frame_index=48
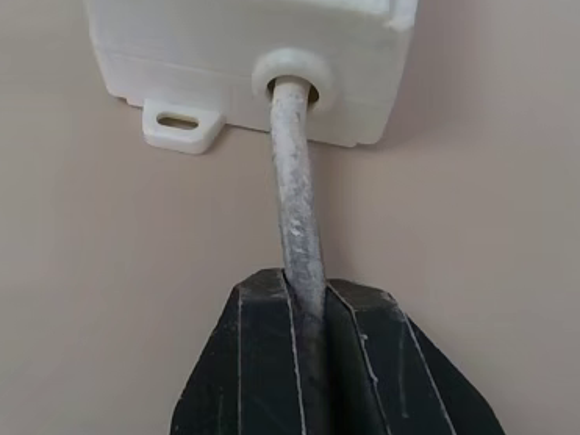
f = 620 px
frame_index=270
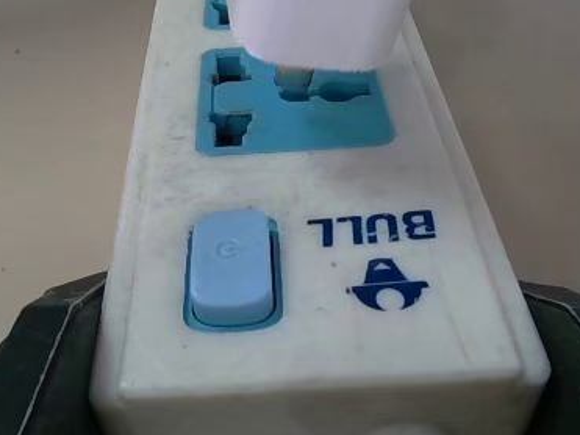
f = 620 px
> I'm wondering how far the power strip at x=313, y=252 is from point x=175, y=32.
0.065 m
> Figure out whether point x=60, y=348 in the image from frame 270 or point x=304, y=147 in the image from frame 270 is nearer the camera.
point x=60, y=348 in the image from frame 270
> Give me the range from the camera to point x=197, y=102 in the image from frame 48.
0.129 m
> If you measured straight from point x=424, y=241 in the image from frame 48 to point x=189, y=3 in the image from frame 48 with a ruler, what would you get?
0.064 m
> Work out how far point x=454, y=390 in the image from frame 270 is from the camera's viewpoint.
0.071 m
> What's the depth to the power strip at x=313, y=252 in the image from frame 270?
0.082 m
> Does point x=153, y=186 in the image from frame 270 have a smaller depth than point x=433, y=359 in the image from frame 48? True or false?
false
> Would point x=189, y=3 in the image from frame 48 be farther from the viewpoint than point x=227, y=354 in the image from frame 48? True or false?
true
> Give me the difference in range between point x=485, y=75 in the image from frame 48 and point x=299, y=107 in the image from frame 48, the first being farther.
0.035 m
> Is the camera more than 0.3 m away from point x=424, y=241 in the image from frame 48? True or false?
false
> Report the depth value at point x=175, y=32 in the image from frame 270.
0.125 m
